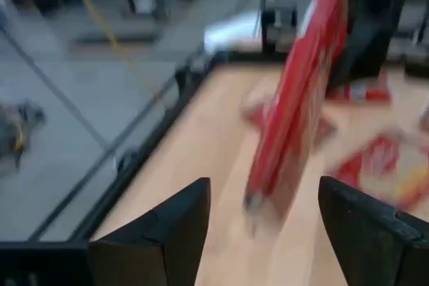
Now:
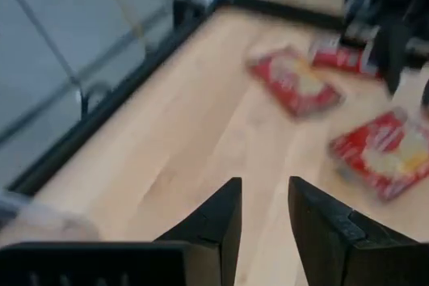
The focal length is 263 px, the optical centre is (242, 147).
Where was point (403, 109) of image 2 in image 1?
[397, 128]
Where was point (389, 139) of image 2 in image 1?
[385, 160]
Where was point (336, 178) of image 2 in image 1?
hidden
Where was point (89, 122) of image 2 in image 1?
[109, 190]
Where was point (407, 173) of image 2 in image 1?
[408, 192]
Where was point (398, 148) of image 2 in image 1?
[395, 168]
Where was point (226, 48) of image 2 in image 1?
[224, 101]
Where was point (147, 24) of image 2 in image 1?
[165, 86]
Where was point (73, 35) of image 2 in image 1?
[104, 108]
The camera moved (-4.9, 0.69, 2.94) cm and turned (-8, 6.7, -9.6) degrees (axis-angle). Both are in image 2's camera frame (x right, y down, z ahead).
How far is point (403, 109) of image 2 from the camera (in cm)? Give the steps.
Match in image 1: (397, 128)
Lens distortion: small
With the camera's turn undone = (397, 128) rotated by (8, -6.7, 9.6) degrees = (364, 116)
Disparity in x = 364 - 403 = -39 px
Pixels from centre = 364 - 242 = 122 px
Depth = (focal length · move right - pixels from centre · move ahead) / disparity = (263 · (-4.9) - 122 · 2.94) / (-39) = (-1288.7 - 358.68) / (-39) = -1647.38 / (-39) = 42.2 cm
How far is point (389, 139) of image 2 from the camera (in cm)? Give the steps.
Match in image 1: (385, 160)
Lens distortion: small
With the camera's turn undone = (385, 160) rotated by (8, -6.7, 9.6) degrees = (346, 144)
Disparity in x = 346 - 389 = -43 px
Pixels from centre = 346 - 242 = 104 px
Depth = (focal length · move right - pixels from centre · move ahead) / disparity = (263 · (-4.9) - 104 · 2.94) / (-43) = (-1288.7 - 305.76) / (-43) = -1594.46 / (-43) = 37.1 cm
